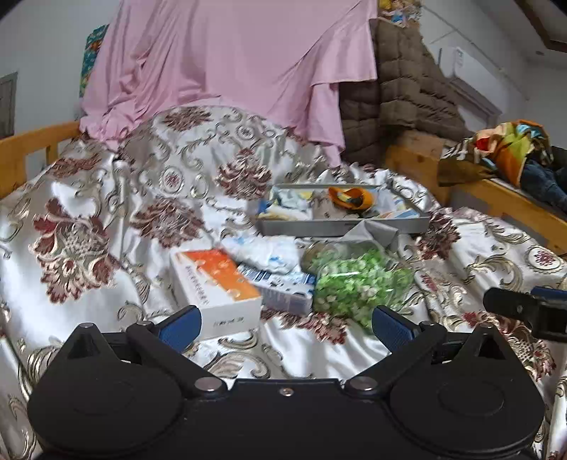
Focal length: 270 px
**Question:** I'm curious how long the orange curled strap is.
A. 15 cm
B. 37 cm
C. 23 cm
D. 9 cm
**Answer:** D

**Question:** Could a parallel gripper set to 9 cm close around the orange curled strap?
A. No
B. Yes
**Answer:** B

**Question:** Which lies at a shorter distance from the camera: the floral satin bedspread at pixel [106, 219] or the orange curled strap?
A. the floral satin bedspread
B. the orange curled strap
**Answer:** A

**Question:** Let me check the distance from the floral satin bedspread to the orange curled strap at pixel [349, 198].
A. 87 cm
B. 47 cm
C. 160 cm
D. 295 cm
**Answer:** B

